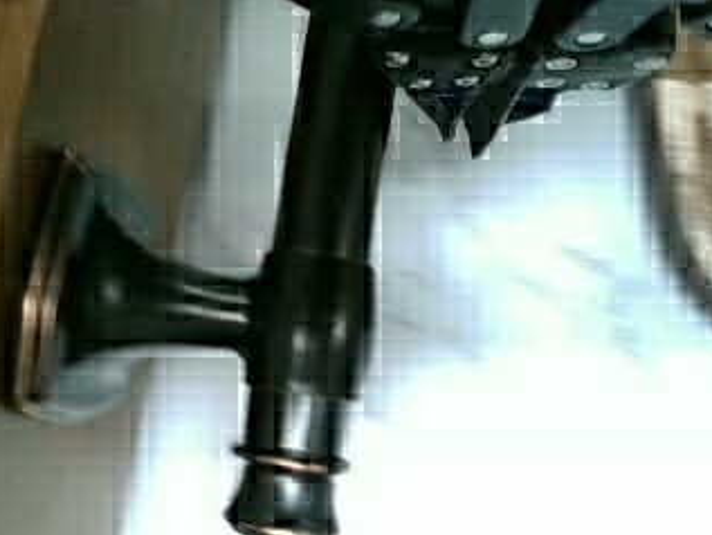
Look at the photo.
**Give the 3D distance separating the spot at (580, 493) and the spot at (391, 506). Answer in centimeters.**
roughly 5.6 cm

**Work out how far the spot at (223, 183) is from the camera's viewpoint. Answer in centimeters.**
roughly 22.3 cm

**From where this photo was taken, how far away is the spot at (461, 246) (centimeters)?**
roughly 22.1 cm

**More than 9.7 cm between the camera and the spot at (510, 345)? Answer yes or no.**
yes

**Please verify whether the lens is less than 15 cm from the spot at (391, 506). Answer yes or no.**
no

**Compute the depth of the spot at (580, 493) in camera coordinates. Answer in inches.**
roughly 8.3 in

